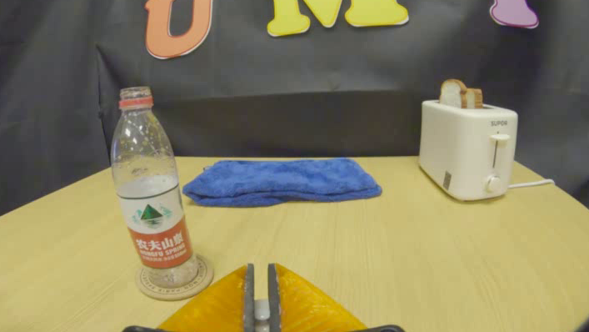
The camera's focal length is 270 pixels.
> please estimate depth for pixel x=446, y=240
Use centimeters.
30.8 centimeters
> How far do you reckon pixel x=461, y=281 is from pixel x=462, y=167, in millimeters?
224 millimeters
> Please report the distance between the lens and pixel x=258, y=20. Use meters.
0.620 meters
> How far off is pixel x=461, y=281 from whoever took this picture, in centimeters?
22.6 centimeters
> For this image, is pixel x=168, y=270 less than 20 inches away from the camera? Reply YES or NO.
YES
